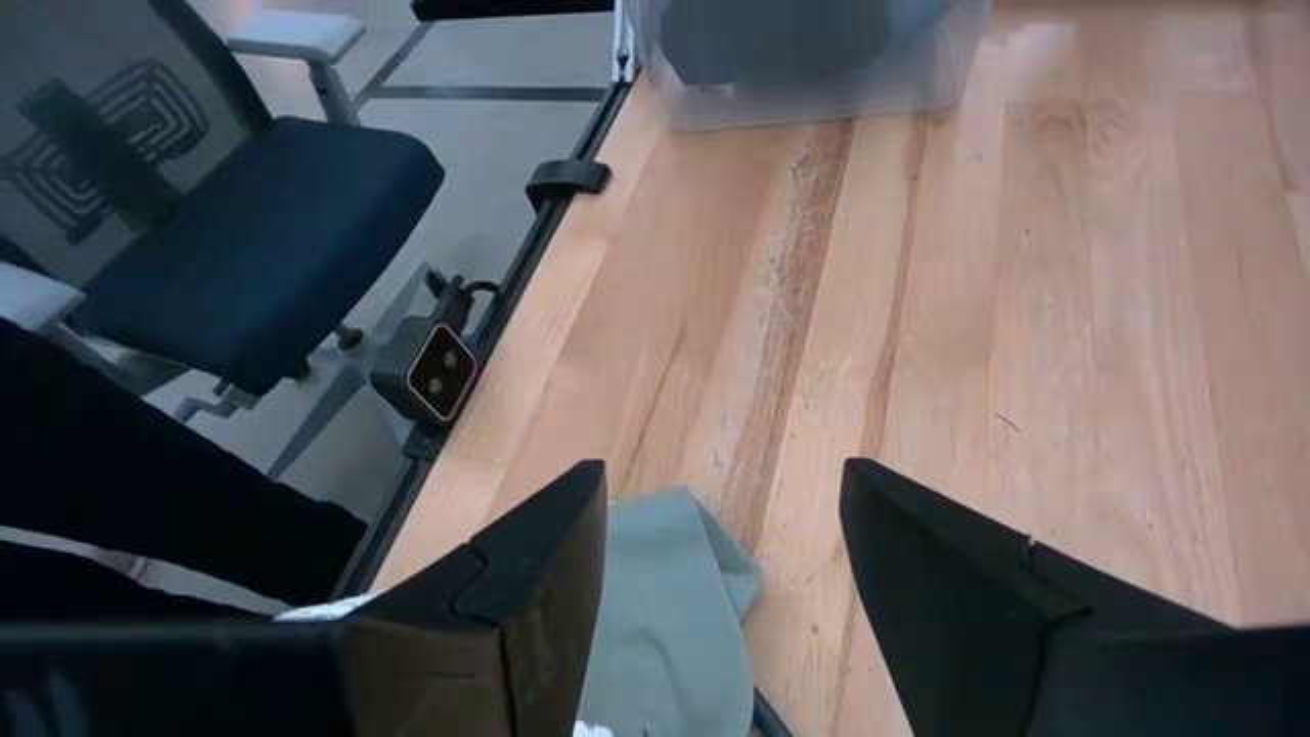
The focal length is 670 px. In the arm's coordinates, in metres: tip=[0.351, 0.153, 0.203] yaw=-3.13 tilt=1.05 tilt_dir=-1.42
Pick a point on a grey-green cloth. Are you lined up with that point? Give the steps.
Grey-green cloth: pixel (666, 596)
Where the gripper would land if lowered straight down: (803, 725)
Gap right in the image ≈ -0.049 m
Gap up in the image ≈ 0.047 m
Image right, in the arm's axes = (cos(yaw), sin(yaw)) = (cos(-3.13), sin(-3.13)) = (-1.000, -0.012)
Image up, in the arm's axes = (-sin(yaw), cos(yaw)) = (0.012, -1.000)
Move = gap right · image right + gap up · image up = -0.049 · (-1.000, -0.012) + 0.047 · (0.012, -1.000) = (0.050, -0.046) m
New position = tip + move = (0.351, 0.153) + (0.050, -0.046) = (0.401, 0.107) m
Length of the move = √(0.050² + (-0.046)²) = 0.068 m
Lined up (within 0.02 m)? 0.068 ≥ 0.02, so no
